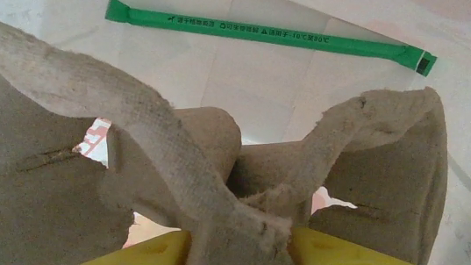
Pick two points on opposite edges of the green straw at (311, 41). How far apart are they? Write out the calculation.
Actual span ≈ 23.3 cm
Opposite edges: (108, 6), (433, 63)
Span in pixels = √((433 - 108)² + (63 - 6)²) = 330 px
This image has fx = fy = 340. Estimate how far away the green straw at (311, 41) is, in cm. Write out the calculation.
Depth = focal length · actual span / span in pixels = 340 · 23.3 / 330 = 24.0 cm
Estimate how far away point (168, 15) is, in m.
0.246
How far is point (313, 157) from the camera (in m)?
0.071
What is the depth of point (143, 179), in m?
0.121
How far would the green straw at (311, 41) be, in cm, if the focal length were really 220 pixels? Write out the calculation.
Depth = focal length · actual span / span in pixels = 220 · 23.3 / 330 = 15.5 cm
